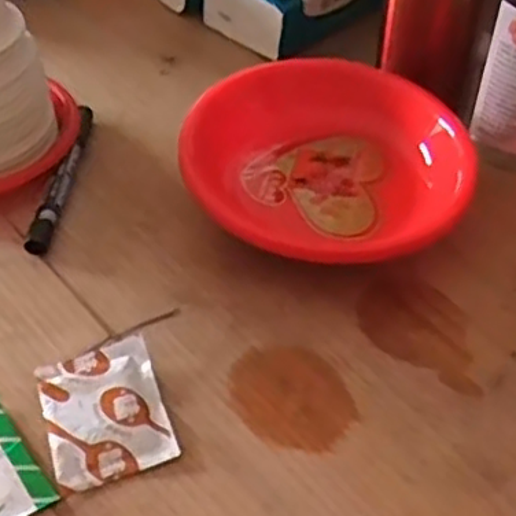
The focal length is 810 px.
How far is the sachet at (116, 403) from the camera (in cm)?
42.7
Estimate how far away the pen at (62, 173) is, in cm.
54.3
